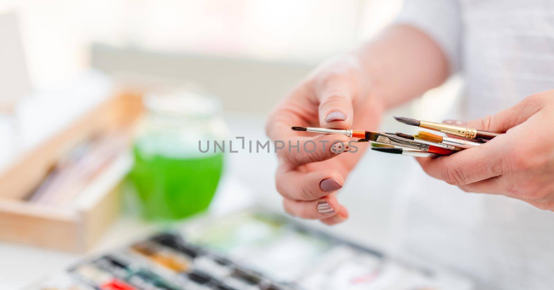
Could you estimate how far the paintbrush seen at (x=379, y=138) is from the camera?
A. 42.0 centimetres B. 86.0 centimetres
A
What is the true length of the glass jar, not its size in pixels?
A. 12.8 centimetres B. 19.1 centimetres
A
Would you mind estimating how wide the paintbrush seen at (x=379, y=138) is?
0.7 centimetres
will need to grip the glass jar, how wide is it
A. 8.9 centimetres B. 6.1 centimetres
A
